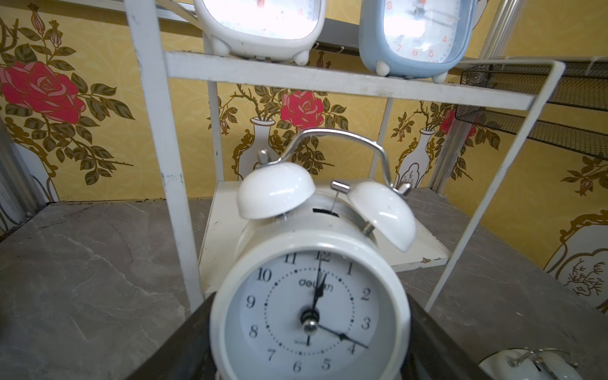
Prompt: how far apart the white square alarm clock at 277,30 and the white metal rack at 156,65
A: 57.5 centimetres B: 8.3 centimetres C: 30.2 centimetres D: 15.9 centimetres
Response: B

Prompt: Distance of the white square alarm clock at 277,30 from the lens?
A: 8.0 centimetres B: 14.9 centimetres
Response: B

